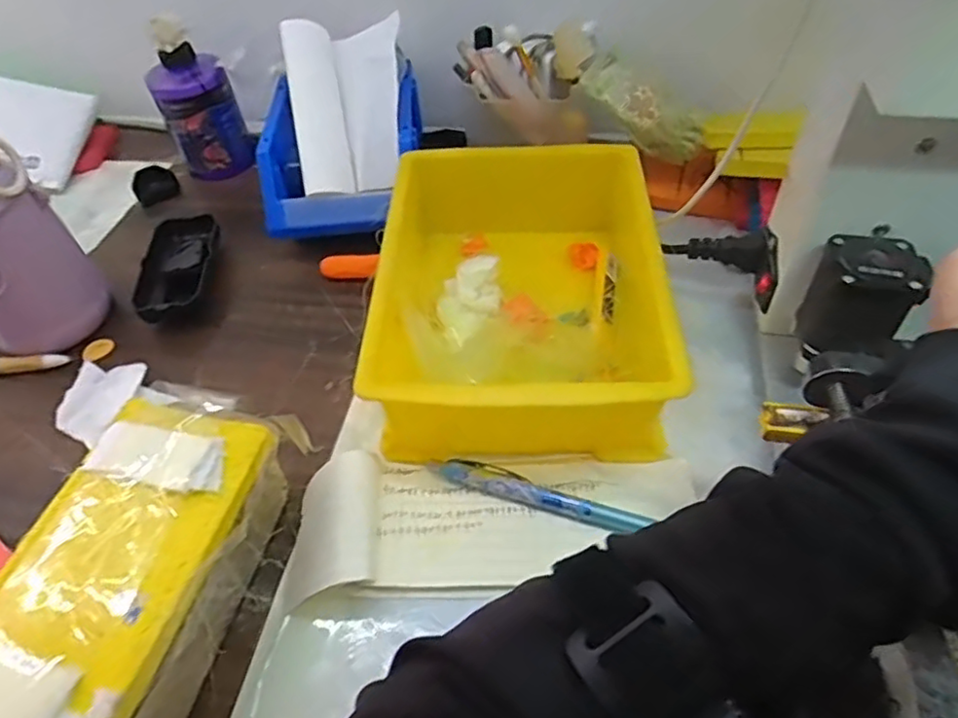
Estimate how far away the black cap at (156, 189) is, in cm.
61.4
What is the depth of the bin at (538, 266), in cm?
44.1
